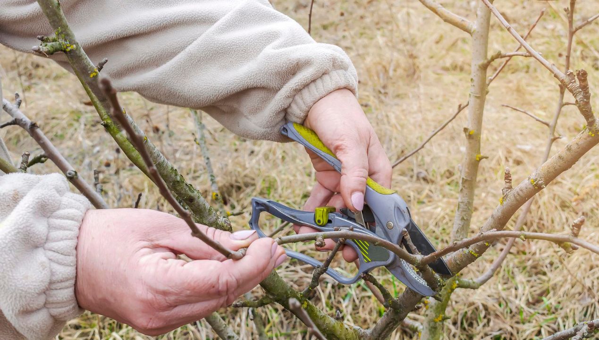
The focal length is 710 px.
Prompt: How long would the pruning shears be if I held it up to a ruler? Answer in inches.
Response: 7.9 inches, roughly.

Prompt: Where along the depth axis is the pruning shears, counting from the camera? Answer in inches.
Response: 26.4 inches.

